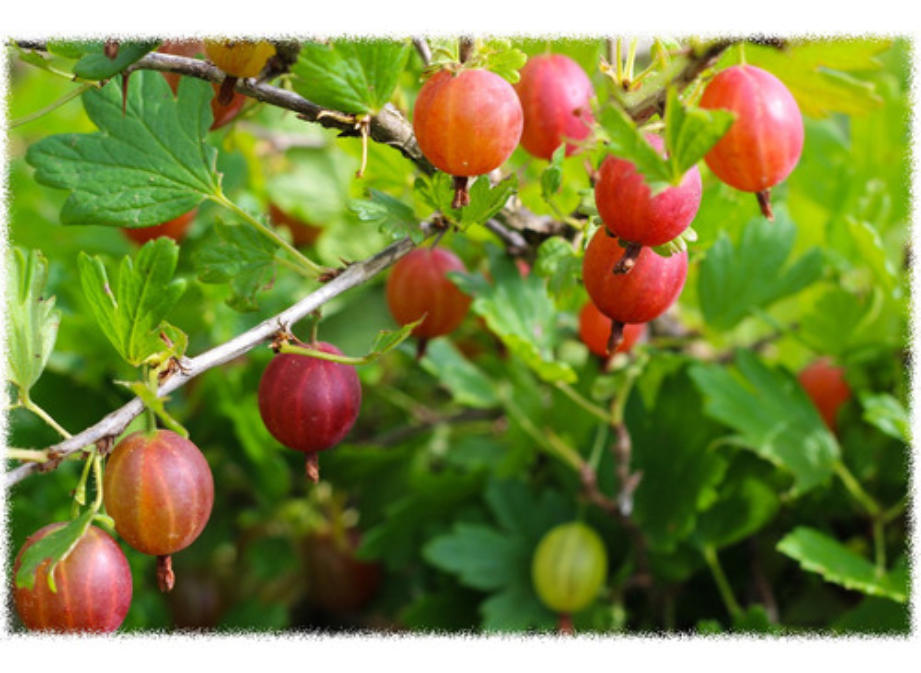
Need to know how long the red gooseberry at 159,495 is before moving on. 0.9 in or so.
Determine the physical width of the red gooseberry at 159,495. It measures about 0.7 in.
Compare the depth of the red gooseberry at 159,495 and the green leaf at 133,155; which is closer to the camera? It's the red gooseberry.
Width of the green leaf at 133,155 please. 1.3 in or so.
